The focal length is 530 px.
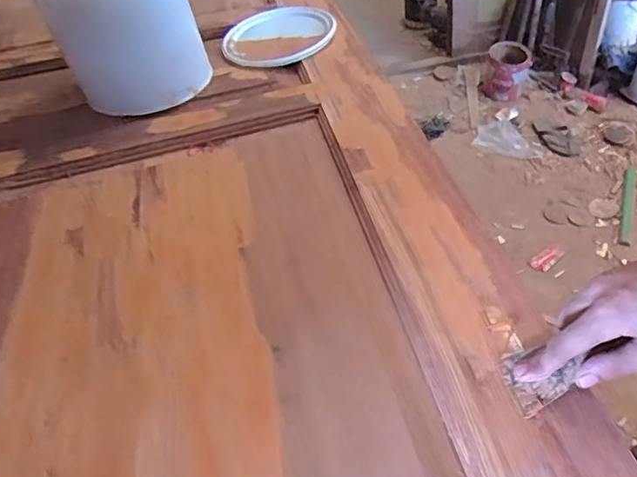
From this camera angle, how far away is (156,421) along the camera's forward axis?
16.85 inches

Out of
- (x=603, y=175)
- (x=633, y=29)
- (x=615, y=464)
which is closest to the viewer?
(x=615, y=464)

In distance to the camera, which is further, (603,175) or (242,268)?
(603,175)

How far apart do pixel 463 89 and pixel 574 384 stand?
222.1 cm

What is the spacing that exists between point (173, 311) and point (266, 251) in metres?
0.101

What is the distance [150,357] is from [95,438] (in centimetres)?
7.4

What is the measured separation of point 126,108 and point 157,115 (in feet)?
0.395

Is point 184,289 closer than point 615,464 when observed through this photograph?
No

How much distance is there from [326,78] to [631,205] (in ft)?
4.638

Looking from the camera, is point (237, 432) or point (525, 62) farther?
point (525, 62)

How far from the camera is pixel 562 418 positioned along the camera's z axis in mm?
356

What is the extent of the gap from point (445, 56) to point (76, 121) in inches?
86.16

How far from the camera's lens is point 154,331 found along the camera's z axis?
1.634 feet

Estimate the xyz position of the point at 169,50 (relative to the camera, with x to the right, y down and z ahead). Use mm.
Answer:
(-210, -273, 812)

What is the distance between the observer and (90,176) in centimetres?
68.0

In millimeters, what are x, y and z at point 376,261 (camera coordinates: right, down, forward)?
(57, 23, 503)

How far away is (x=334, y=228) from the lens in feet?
1.794

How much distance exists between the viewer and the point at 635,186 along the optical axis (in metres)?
1.744

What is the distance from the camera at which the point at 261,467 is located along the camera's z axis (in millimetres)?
380

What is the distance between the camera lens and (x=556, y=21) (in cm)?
226.8

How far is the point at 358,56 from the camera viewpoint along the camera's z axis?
0.777 meters

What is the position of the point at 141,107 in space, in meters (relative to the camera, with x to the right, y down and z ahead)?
(-0.261, -0.200, 0.857)

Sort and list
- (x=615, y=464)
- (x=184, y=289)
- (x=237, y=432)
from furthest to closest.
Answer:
(x=184, y=289), (x=237, y=432), (x=615, y=464)
